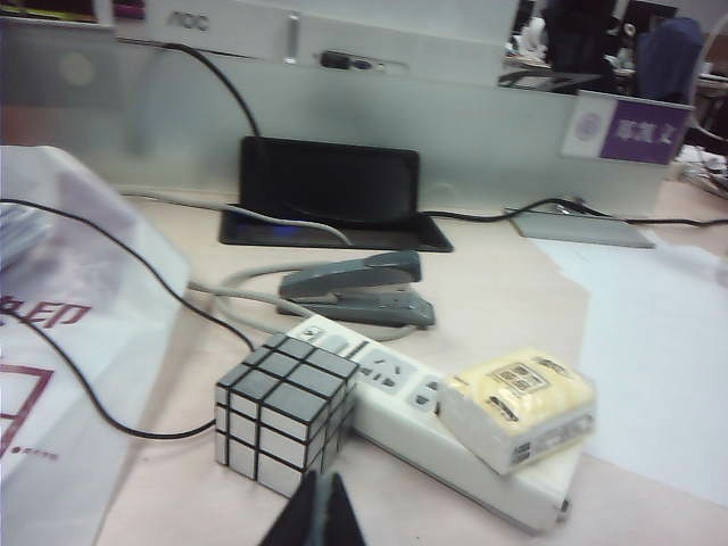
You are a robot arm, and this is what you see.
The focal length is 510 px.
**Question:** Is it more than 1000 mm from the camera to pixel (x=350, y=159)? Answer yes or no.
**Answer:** No.

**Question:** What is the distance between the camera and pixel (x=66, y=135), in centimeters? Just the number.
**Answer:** 59.6

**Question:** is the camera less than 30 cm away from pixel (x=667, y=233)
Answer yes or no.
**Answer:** No.

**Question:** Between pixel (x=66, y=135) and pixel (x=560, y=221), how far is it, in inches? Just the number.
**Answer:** 24.7

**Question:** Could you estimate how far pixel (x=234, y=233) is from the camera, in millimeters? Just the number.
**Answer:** 556

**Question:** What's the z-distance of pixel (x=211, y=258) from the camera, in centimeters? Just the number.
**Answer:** 50.3

